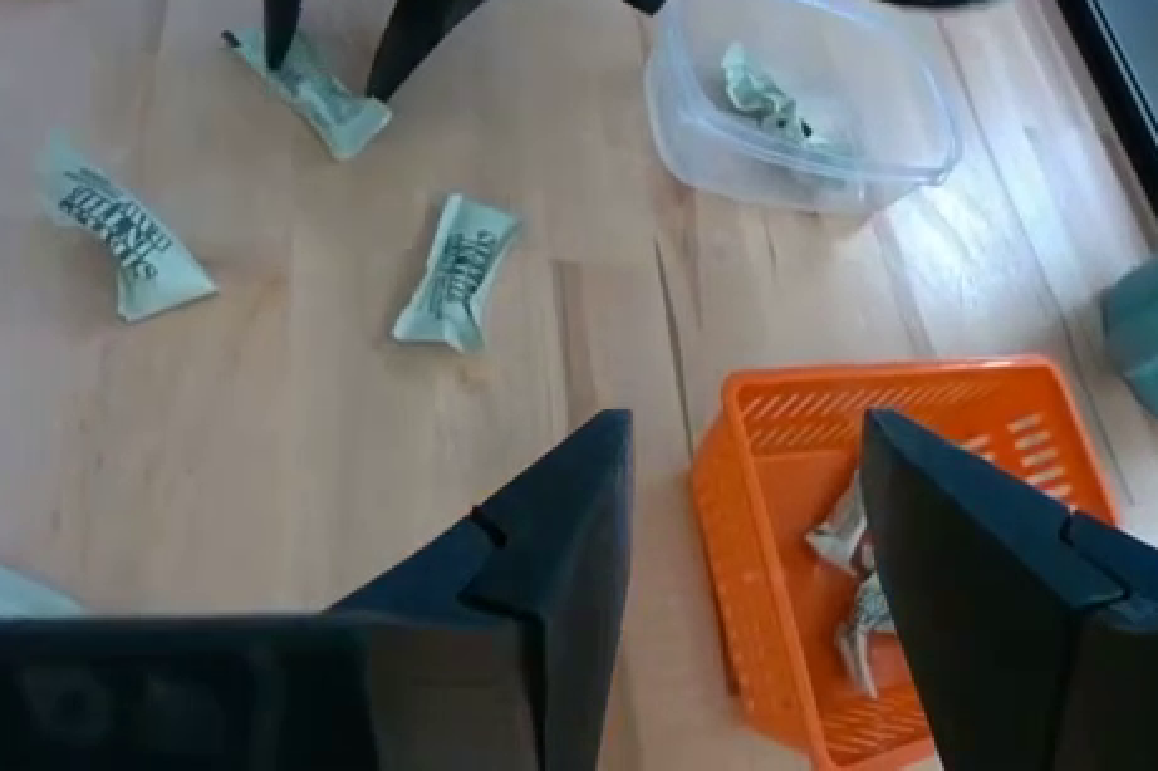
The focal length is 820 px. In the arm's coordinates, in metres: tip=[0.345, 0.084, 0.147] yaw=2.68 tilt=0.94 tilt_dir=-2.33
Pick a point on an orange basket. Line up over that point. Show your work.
Orange basket: at (779, 448)
Going straight down, the gripper lands at: (514, 636)
Offset right in the image: about 0.090 m
Offset up in the image: about 0.071 m
Image right, in the arm's axes = (cos(yaw), sin(yaw)) = (cos(2.68), sin(2.68)) = (-0.895, 0.445)
Image up, in the arm's axes = (-sin(yaw), cos(yaw)) = (-0.445, -0.895)
Move = offset right * image right + offset up * image up = 0.090 * (-0.895, 0.445) + 0.071 * (-0.445, -0.895) = (-0.112, -0.023) m
New position = tip + move = (0.345, 0.084) + (-0.112, -0.023) = (0.233, 0.061) m
Distance to move = sqrt((-0.112)^2 + (-0.023)^2) = 0.114 m
Lined up already (within 0.02 m)? 0.114 >= 0.02, so no
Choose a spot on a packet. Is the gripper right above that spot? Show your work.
Packet: at (167, 280)
Going straight down, the gripper lands at: (514, 636)
Offset right in the image: about -0.113 m
Offset up in the image: about 0.087 m
Image right, in the arm's axes = (cos(yaw), sin(yaw)) = (cos(2.68), sin(2.68)) = (-0.895, 0.445)
Image up, in the arm's axes = (-sin(yaw), cos(yaw)) = (-0.445, -0.895)
Move = offset right * image right + offset up * image up = -0.113 * (-0.895, 0.445) + 0.087 * (-0.445, -0.895) = (0.062, -0.128) m
New position = tip + move = (0.345, 0.084) + (0.062, -0.128) = (0.407, -0.044) m
Distance to move = sqrt(0.062^2 + (-0.128)^2) = 0.142 m
Lined up (within 0.02 m)? 0.142 >= 0.02, so no
